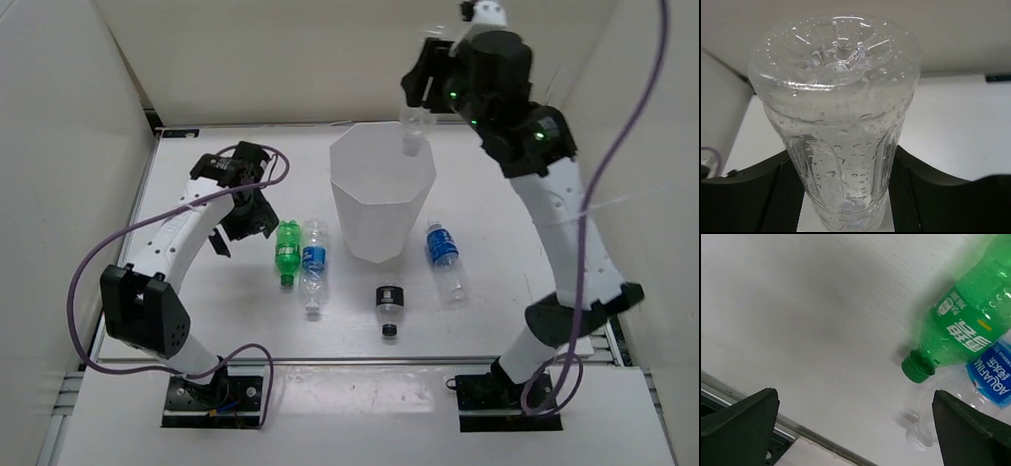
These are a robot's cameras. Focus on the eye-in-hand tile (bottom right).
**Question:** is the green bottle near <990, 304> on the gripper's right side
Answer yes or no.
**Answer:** Yes.

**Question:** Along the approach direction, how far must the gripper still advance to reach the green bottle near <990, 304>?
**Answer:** Roughly 0.087 m.

